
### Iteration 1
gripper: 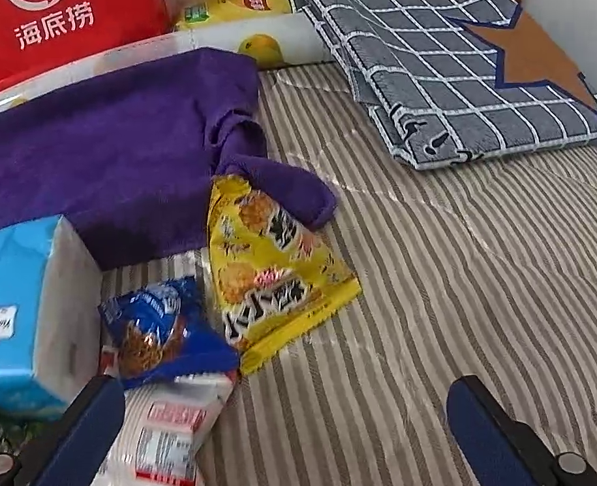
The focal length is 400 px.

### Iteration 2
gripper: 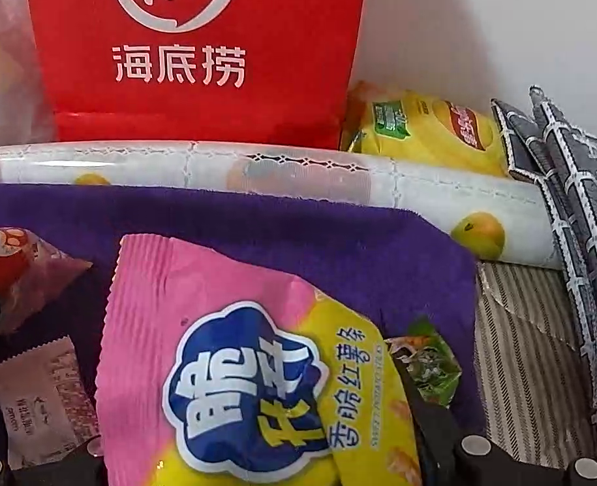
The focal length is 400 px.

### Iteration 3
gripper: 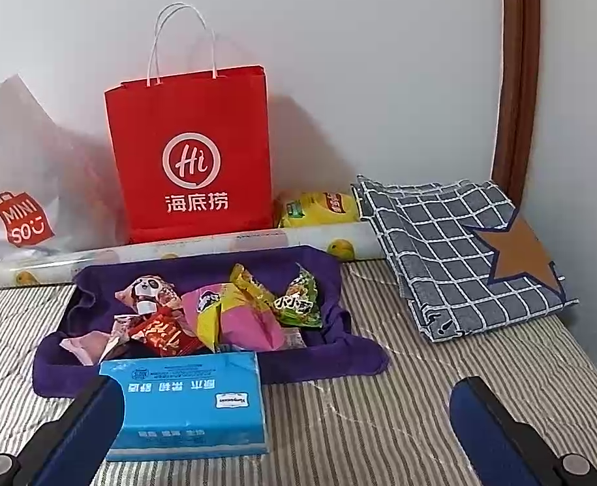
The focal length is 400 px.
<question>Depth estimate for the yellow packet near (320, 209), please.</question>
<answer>26 inches</answer>
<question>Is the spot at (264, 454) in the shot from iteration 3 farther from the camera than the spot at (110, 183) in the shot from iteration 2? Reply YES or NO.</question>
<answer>YES</answer>
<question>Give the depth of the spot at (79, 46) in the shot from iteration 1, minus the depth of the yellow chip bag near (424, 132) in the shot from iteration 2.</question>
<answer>2 inches</answer>
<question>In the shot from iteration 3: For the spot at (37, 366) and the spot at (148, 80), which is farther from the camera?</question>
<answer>The spot at (148, 80)</answer>
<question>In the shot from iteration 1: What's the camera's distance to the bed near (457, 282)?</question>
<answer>8 inches</answer>
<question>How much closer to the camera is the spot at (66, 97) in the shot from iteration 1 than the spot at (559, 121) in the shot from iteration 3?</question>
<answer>10 inches</answer>
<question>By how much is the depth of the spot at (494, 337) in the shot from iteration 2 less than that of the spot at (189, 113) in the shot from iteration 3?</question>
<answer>12 inches</answer>
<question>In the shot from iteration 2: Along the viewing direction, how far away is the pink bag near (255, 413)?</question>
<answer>3 inches</answer>
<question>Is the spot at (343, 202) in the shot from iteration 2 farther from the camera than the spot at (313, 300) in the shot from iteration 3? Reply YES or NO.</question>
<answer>NO</answer>
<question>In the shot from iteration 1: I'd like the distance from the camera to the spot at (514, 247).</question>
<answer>9 inches</answer>
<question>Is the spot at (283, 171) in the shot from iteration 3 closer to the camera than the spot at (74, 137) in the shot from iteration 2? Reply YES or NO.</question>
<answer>NO</answer>
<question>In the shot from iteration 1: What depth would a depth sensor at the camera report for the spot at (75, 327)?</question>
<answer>6 inches</answer>
